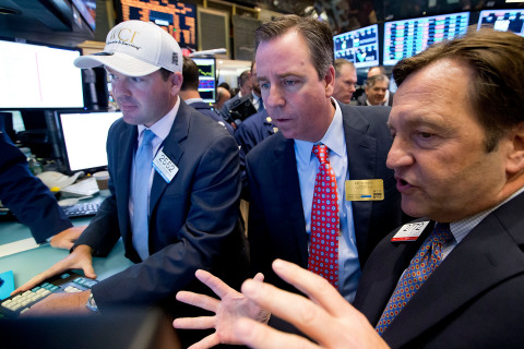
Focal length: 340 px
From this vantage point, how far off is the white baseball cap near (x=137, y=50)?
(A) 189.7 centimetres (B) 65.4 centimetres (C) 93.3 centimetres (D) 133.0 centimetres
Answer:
(C)
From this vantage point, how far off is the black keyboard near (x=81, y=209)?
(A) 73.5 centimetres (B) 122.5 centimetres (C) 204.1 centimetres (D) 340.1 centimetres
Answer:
(B)
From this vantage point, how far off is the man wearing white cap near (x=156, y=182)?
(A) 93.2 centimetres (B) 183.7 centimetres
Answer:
(A)
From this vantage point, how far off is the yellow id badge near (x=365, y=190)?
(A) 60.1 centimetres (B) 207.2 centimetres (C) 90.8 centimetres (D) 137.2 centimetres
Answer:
(C)
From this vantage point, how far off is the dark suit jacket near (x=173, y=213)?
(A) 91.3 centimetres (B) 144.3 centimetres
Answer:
(A)
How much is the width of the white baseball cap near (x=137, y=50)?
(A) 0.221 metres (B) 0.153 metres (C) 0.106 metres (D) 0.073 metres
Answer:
(B)
